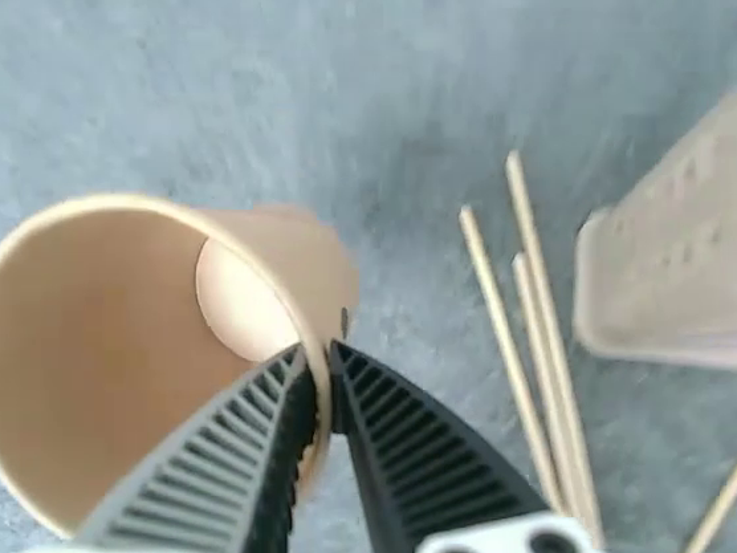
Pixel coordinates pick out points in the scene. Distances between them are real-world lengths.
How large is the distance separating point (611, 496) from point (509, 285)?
0.115 meters

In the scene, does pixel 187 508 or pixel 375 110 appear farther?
pixel 375 110

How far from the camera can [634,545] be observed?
28.6cm

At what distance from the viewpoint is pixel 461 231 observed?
0.322 m

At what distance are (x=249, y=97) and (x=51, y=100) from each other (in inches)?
4.54

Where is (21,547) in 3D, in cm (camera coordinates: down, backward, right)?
(13.7, -30.4, -17.5)

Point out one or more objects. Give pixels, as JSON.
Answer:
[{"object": "held cup", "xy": [117, 350]}]

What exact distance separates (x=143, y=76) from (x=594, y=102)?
0.256 metres

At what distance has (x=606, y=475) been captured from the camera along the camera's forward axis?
0.294 m

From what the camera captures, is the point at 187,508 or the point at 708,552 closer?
the point at 187,508

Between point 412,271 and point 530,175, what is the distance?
0.274 ft

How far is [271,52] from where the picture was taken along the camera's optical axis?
13.72 inches

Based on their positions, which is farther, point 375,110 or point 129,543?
point 375,110

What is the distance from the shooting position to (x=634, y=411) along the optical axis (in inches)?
11.79

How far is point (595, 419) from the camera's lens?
300mm

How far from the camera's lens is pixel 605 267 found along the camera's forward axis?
29.2 centimetres

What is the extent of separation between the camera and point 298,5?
35.3 centimetres

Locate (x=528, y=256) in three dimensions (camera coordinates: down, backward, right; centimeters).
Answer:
(-1.1, -31.8, 8.5)
